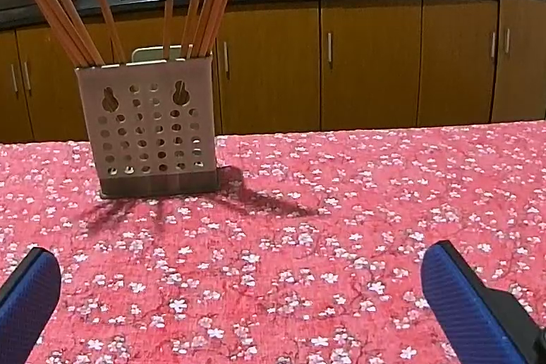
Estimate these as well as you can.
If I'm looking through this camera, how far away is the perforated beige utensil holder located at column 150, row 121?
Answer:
41.7 cm
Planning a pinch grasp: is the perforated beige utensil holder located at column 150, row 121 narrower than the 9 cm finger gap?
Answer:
Nope
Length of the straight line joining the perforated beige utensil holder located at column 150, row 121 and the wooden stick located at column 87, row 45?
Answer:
9.6 cm
